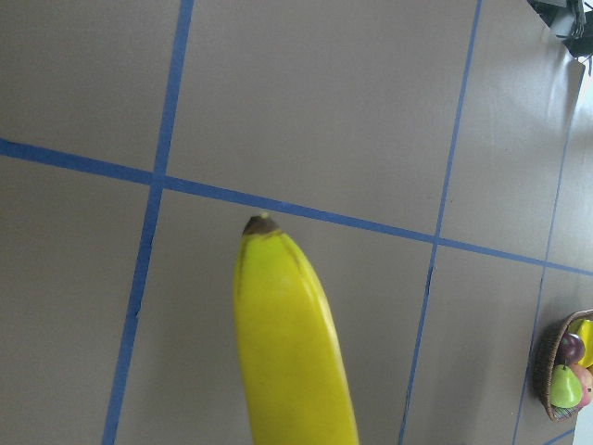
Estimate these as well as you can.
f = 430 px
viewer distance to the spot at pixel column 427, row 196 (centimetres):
55.7
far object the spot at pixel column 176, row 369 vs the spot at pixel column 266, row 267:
spot at pixel column 176, row 369
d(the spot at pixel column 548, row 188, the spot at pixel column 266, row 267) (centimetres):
79.3
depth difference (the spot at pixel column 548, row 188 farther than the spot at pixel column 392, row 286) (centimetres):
27.3
